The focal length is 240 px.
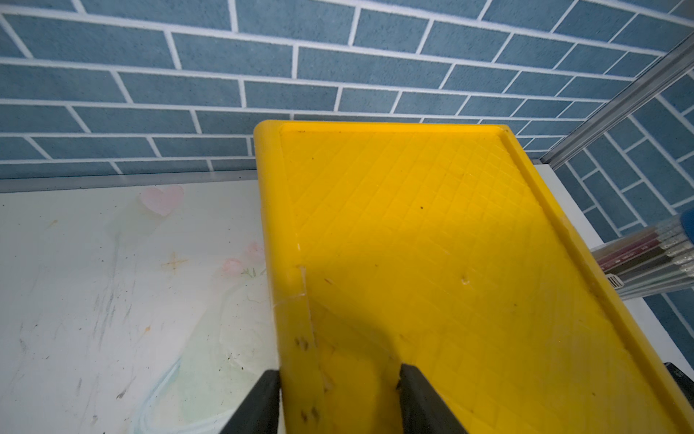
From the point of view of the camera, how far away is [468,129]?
0.589ft

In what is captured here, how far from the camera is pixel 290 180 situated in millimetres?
125

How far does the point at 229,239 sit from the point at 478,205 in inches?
11.84

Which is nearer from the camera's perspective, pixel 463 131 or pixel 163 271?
pixel 463 131

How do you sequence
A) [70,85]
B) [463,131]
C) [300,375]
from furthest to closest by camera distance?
[70,85] > [463,131] > [300,375]

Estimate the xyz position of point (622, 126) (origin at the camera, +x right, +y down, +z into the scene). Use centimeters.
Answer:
(56.7, -17.3, 53.8)

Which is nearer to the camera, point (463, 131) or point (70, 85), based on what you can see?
point (463, 131)

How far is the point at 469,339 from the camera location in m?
0.107

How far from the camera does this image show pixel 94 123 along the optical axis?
0.291 metres

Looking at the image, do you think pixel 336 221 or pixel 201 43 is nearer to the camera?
pixel 336 221

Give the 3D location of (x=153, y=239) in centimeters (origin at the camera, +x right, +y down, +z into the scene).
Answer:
(-24.9, 2.7, 30.4)

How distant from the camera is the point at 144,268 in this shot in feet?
0.937

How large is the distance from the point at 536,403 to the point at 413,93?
0.370 m

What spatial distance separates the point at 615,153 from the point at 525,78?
323mm

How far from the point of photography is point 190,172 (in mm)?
381

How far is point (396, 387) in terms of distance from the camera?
0.090m

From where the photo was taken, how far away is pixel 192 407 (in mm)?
234

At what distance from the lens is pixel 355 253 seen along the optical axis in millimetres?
114

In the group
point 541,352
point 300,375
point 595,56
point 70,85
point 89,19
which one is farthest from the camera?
point 595,56

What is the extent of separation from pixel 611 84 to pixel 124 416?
859 millimetres

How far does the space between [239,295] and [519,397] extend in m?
0.287

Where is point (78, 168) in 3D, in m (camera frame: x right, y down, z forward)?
(-0.373, -0.063, 0.331)

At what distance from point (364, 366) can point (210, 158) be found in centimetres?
38.4
